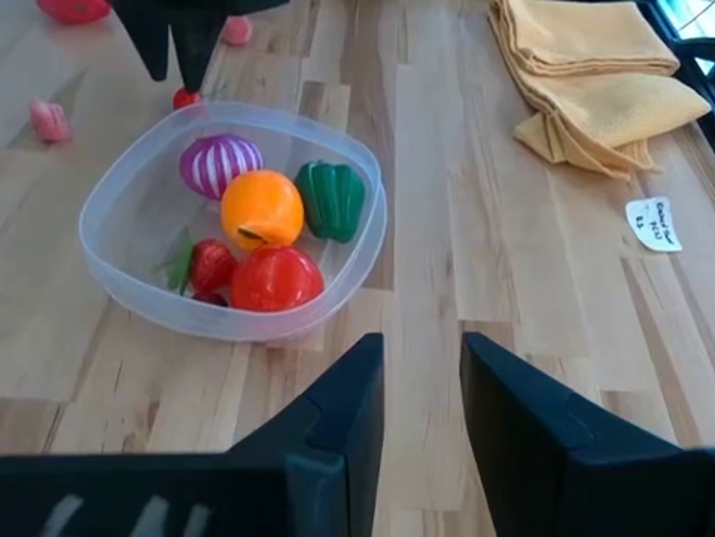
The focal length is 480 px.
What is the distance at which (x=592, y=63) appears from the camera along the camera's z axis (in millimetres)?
501

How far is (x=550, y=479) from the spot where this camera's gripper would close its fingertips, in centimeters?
4.9

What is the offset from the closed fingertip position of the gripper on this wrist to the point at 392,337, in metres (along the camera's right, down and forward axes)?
(0.007, 0.025, 0.202)

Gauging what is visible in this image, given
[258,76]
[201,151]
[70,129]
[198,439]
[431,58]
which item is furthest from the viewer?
[431,58]

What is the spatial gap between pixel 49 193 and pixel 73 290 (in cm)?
8.9

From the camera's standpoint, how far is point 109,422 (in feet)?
0.87

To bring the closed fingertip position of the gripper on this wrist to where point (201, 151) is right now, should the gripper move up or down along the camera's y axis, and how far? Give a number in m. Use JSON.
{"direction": "up", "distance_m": 0.097}

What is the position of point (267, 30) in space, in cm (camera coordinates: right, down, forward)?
(-9.2, -24.4, 50.2)

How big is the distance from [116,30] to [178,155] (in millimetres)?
189

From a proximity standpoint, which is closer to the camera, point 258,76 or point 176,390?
point 176,390

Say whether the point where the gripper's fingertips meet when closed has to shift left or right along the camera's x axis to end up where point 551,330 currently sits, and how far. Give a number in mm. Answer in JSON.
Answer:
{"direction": "right", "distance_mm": 117}

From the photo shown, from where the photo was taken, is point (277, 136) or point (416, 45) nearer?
point (277, 136)

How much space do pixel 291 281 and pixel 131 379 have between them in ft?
0.35

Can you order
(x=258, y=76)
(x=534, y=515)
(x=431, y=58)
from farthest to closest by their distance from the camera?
(x=431, y=58) → (x=258, y=76) → (x=534, y=515)

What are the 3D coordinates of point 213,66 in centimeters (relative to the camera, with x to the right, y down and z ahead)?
(-13.4, -18.8, 45.8)

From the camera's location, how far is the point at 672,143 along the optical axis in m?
0.46

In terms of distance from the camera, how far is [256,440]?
0.06 meters

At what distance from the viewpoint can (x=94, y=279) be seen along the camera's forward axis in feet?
1.03

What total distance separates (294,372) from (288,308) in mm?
42

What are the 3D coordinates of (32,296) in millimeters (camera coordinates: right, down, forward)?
(-200, 17, 305)

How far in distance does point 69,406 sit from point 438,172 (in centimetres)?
30.5

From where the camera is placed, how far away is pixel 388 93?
1.510 feet

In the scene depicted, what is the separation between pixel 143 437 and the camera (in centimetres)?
26.3

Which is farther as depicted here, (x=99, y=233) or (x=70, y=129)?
(x=70, y=129)

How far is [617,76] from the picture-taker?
1.618 feet

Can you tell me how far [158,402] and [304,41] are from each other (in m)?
0.38

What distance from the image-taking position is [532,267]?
1.159 ft
